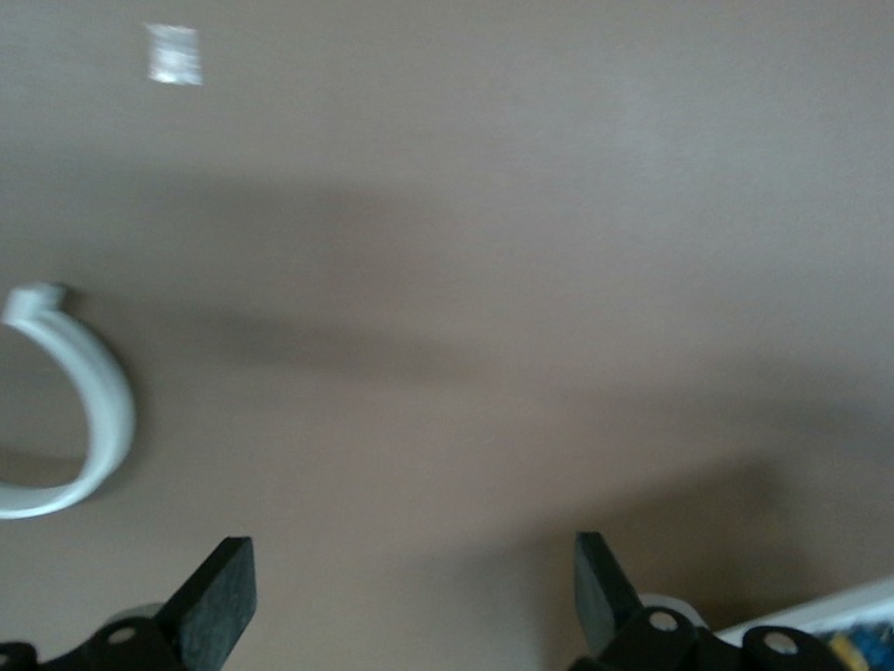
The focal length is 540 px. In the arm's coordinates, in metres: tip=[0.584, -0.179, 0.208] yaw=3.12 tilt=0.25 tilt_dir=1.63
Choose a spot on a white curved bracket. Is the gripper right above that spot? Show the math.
White curved bracket: pixel (32, 313)
Going straight down, the gripper lands at: (428, 332)
Offset right in the image ~ -0.243 m
Offset up in the image ~ 0.025 m
Image right, in the arm's axes = (cos(yaw), sin(yaw)) = (cos(3.12), sin(3.12)) = (-1.000, 0.022)
Image up, in the arm's axes = (-sin(yaw), cos(yaw)) = (-0.022, -1.000)
Move = offset right * image right + offset up * image up = -0.243 * (-1.000, 0.022) + 0.025 * (-0.022, -1.000) = (0.242, -0.030) m
Goal = tip + move = (0.584, -0.179) + (0.242, -0.030) = (0.826, -0.209) m
Distance to move = sqrt(0.242**2 + (-0.030)**2) = 0.244 m
Lined up (within 0.02 m)? 0.244 >= 0.02, so no
